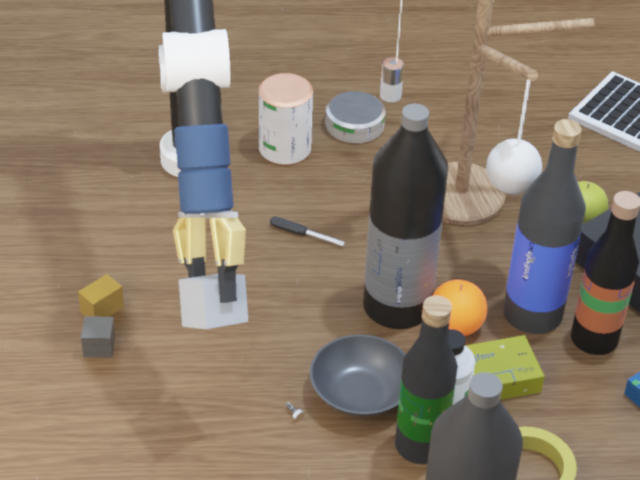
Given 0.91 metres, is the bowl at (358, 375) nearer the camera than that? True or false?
False.
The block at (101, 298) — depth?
It's about 1.76 metres away.
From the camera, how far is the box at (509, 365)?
Close to 1.71 metres.
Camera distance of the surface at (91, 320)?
About 1.74 metres from the camera.
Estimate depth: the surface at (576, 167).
Around 2.02 metres.
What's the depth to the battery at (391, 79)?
The camera is 1.73 metres from the battery at (391, 79).
